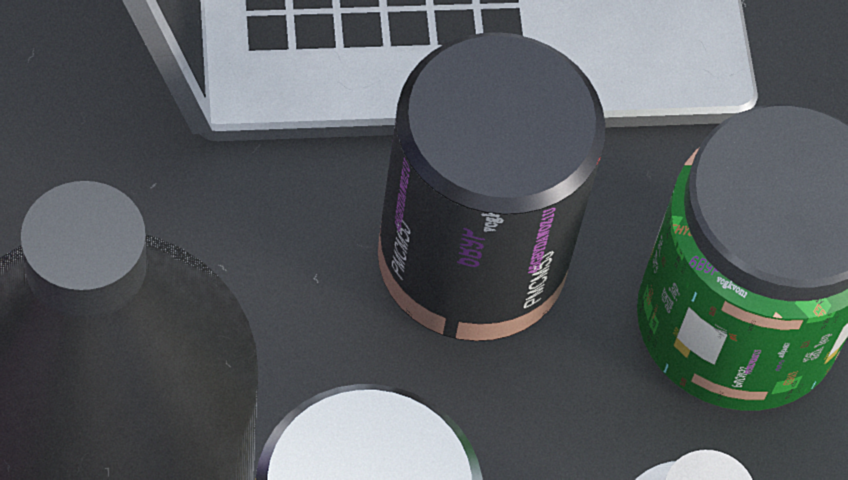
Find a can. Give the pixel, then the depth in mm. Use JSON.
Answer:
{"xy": [488, 184], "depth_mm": 840}

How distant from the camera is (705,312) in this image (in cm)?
87.1

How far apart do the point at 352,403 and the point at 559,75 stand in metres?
0.148

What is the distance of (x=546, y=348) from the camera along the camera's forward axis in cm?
93.5

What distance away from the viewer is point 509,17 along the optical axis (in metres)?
0.989

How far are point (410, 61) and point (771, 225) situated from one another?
0.193 metres

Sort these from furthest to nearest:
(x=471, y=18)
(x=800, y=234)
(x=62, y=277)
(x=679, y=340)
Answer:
(x=471, y=18), (x=679, y=340), (x=800, y=234), (x=62, y=277)

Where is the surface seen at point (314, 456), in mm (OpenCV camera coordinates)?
(-35, 70, 788)

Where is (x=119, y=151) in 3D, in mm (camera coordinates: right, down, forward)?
(-120, -35, 961)

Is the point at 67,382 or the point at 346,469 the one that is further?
the point at 346,469

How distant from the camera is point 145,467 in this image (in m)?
0.636

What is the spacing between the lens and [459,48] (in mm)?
865

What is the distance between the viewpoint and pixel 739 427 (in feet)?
3.038

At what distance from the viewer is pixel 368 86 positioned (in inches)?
38.18

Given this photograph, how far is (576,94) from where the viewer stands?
2.822 feet

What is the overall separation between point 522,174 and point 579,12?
6.67 inches

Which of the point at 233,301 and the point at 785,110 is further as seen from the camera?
the point at 785,110
